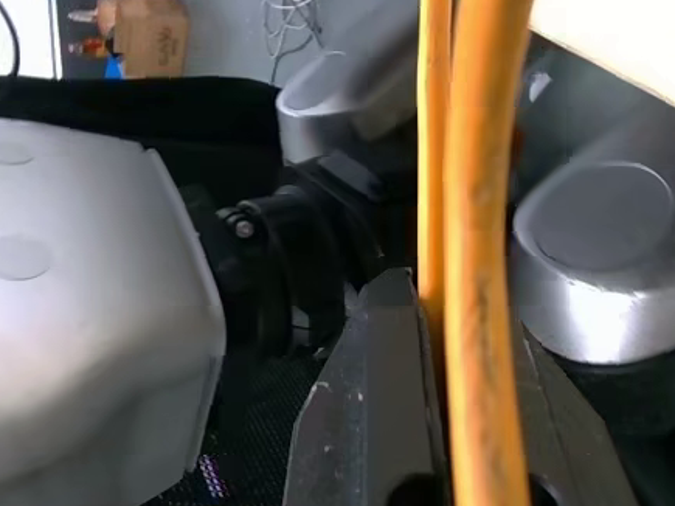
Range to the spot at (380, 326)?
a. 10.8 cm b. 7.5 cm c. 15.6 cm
b
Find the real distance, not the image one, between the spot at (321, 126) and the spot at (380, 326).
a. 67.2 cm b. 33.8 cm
b
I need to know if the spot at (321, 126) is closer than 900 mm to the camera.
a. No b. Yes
b
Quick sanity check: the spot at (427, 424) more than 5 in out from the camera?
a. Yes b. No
b
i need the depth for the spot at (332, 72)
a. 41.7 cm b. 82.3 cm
a
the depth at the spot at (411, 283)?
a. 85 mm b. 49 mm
a
